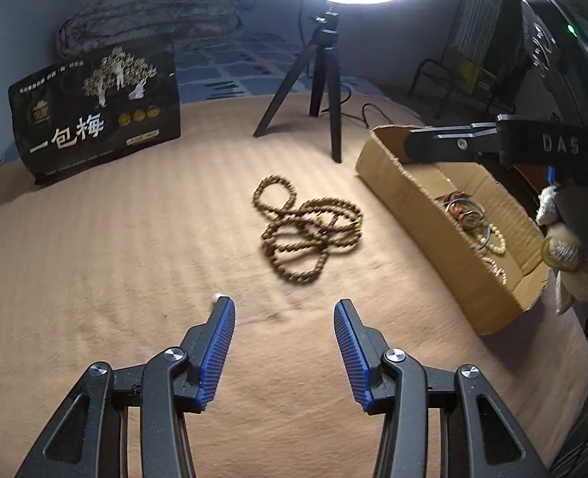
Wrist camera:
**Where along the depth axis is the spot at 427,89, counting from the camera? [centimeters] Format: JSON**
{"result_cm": 171.2}

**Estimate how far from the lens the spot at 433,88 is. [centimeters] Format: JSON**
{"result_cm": 170.1}

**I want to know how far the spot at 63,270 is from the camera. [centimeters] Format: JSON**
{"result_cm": 17.6}

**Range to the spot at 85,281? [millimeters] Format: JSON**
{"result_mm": 177}

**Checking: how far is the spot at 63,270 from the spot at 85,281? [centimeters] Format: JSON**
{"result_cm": 3.5}

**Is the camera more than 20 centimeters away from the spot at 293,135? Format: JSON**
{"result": true}

